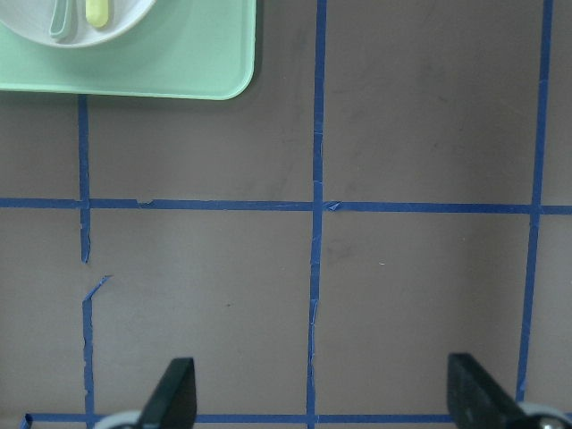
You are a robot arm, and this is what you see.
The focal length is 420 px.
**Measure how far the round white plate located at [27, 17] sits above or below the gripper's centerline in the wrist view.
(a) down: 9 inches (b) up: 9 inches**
(b)

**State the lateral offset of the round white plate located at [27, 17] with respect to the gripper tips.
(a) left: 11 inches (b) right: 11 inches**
(a)

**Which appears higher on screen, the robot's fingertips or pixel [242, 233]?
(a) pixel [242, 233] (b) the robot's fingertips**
(a)

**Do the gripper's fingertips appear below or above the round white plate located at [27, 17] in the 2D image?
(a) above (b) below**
(b)

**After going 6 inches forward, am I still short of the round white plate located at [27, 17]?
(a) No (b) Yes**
(b)

